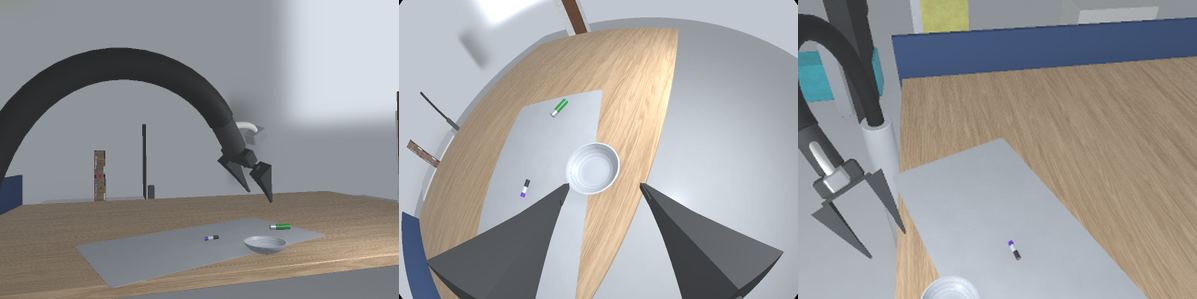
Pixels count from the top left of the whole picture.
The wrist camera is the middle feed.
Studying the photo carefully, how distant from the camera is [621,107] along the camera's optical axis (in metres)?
0.385

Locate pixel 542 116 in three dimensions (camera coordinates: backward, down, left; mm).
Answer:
(-459, -104, 178)

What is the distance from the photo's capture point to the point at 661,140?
3.196ft

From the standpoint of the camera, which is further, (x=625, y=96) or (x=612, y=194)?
(x=625, y=96)

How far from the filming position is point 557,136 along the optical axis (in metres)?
0.391

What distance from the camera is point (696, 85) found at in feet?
3.747

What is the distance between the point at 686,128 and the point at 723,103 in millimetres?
509

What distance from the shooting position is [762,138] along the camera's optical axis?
70.1cm

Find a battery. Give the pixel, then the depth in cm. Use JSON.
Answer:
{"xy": [525, 188], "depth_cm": 32.3}

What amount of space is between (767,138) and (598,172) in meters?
1.409

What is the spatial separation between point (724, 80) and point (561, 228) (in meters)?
1.810

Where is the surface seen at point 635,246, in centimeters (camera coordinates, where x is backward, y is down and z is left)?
(-68.7, 51.6, -20.1)

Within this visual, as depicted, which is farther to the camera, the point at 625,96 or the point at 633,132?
the point at 625,96

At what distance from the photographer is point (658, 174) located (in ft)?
2.831

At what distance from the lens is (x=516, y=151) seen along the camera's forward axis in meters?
0.413

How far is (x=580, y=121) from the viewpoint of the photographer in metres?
0.397

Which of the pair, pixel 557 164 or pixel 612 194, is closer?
pixel 612 194

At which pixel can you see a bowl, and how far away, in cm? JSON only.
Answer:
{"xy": [592, 168], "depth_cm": 30.9}

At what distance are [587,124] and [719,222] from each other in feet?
2.861
